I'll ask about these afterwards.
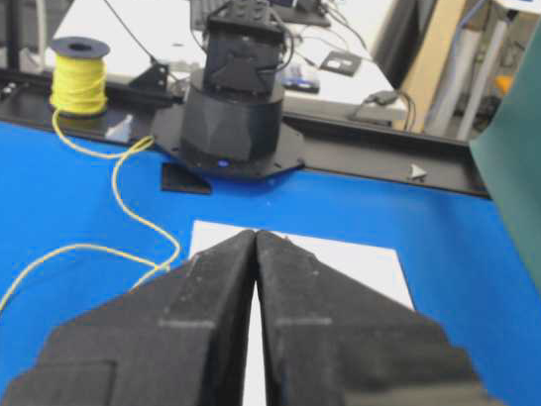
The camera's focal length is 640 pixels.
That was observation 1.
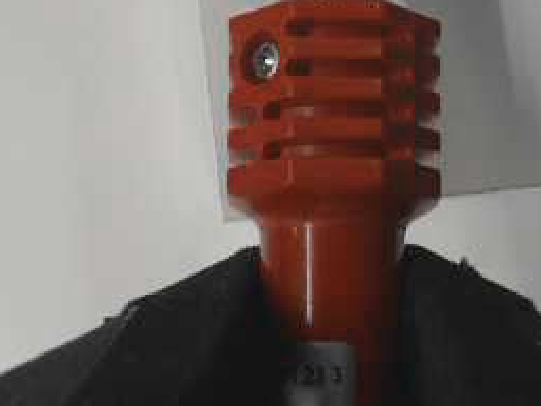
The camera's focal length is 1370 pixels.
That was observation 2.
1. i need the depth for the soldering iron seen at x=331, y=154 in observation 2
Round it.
15 cm
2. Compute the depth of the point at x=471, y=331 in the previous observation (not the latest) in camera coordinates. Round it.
60 cm
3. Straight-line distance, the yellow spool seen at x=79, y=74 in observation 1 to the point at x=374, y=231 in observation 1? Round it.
42 cm
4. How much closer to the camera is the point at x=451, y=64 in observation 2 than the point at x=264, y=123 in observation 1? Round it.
54 cm
